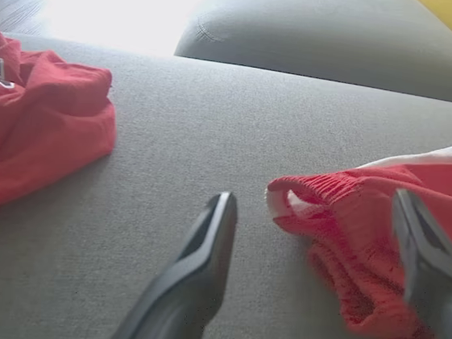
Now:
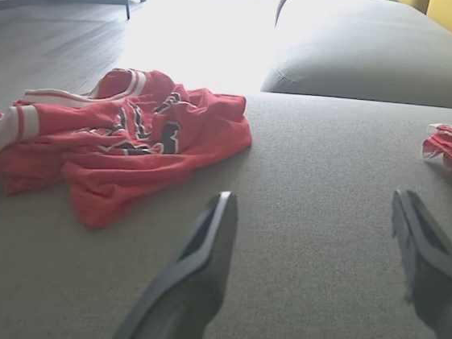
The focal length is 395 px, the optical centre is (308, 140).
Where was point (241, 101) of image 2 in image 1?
[100, 78]
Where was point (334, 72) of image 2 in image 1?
[269, 32]
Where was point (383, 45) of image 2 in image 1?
[332, 2]
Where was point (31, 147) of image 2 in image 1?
out of view
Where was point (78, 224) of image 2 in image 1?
out of view
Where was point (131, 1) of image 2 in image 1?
out of view
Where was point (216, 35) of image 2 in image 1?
out of view
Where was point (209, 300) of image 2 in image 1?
on the gripper
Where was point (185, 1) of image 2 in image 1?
out of view
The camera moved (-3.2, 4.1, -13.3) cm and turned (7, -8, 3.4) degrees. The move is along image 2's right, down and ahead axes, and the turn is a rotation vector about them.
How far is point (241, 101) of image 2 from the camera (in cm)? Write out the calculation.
Same point in image 1: (100, 78)
Lens distortion: small
Without the rotation = (100, 78) rotated by (-7, 8, -3.4) degrees = (166, 139)
Parallax in x = 166 - 241 = -75 px
Pixels from centre = 166 - 308 = -142 px
Depth = (focal length * move right - pixels from centre * move ahead) / parallax = (395 * (-3.2) - (-142) * (-13.3)) / (-75) = (-1264 - 1888.6) / (-75) = -3152.6 / (-75) = 42.0 cm
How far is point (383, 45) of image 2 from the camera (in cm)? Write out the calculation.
Same point in image 1: (332, 2)
Lens distortion: small
Without the rotation = (332, 2) rotated by (-7, 8, -3.4) degrees = (380, 50)
Parallax in y = 50 - 45 = 5 px, too small to triangulate
Estimated depth ~ 90.1 cm
